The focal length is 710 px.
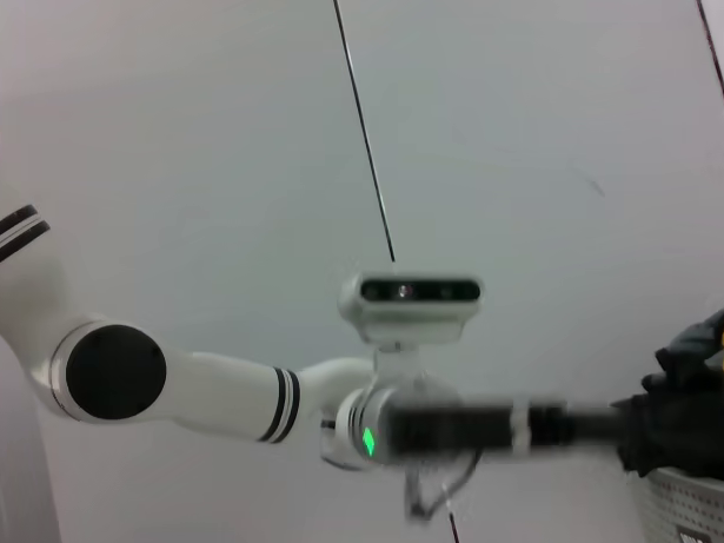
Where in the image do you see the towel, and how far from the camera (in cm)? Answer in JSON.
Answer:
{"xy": [706, 383], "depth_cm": 56.6}

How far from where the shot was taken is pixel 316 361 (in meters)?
0.73

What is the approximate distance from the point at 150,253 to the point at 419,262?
0.28m

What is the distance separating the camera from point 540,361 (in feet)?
2.42

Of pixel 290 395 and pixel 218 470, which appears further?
pixel 218 470

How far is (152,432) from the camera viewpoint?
0.71 m

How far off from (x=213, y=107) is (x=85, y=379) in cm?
41.3

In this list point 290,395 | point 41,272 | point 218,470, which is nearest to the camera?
point 41,272

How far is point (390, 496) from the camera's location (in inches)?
28.18

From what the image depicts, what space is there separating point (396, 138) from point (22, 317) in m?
0.45

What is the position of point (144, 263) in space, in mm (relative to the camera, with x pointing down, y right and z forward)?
(-8, -224, 739)

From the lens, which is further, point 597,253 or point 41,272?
point 597,253

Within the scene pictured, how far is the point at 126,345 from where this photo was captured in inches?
17.27

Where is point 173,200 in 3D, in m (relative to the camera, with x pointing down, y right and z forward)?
(-0.074, -0.196, 0.749)

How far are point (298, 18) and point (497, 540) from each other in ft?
1.91

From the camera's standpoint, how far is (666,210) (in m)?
0.76

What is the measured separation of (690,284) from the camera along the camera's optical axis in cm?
75.3

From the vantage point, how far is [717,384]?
566mm
